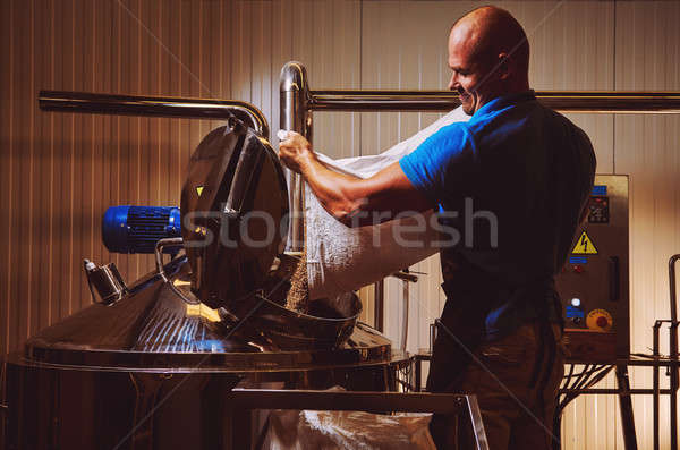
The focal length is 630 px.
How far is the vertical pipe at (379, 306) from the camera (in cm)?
316.0
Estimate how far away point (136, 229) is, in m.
1.921
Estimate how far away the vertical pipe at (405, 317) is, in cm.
251.4
